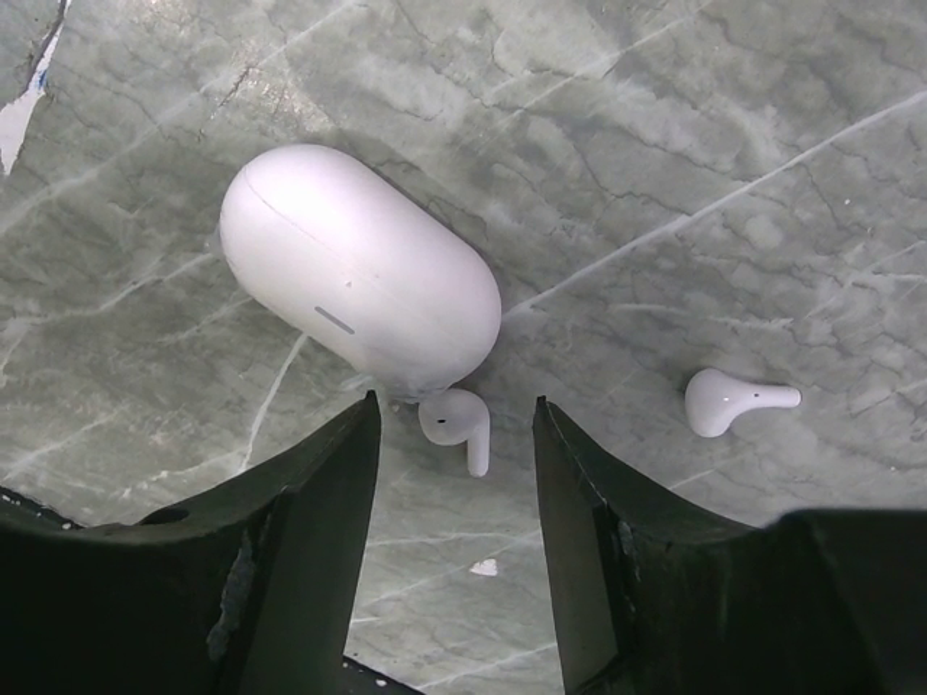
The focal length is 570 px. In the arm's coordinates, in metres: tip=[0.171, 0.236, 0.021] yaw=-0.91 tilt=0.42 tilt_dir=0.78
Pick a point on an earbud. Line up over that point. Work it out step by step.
Earbud: pixel (452, 416)
Going straight down, the gripper lands at: (454, 411)
Offset right in the image ≈ -0.001 m
Offset up in the image ≈ -0.002 m
Image right, in the arm's axes = (cos(yaw), sin(yaw)) = (cos(-0.91), sin(-0.91)) = (0.614, -0.790)
Image up, in the arm's axes = (-sin(yaw), cos(yaw)) = (0.790, 0.614)
Move = offset right * image right + offset up * image up = -0.001 * (0.614, -0.790) + (-0.002) * (0.790, 0.614) = (-0.002, 0.000) m
Goal = tip + move = (0.171, 0.236) + (-0.002, 0.000) = (0.169, 0.236) m
Length of the move = sqrt((-0.002)^2 + 0.000^2) = 0.002 m
Lined up before the move (within 0.02 m)? 0.002 < 0.02, so yes
